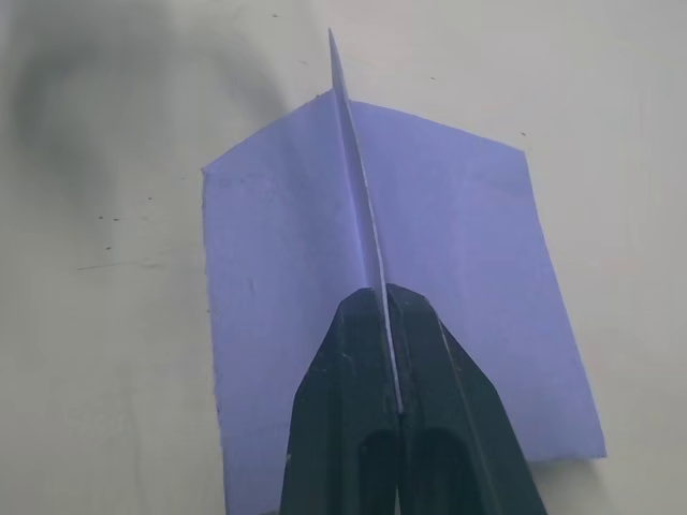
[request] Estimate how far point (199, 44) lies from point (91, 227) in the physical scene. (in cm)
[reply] 9.4
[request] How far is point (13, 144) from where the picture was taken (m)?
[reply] 0.132
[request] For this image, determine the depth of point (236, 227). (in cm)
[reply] 11.6
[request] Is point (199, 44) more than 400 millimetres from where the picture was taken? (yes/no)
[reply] no
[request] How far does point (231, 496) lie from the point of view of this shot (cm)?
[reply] 8.5
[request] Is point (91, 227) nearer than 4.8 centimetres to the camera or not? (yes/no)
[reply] no
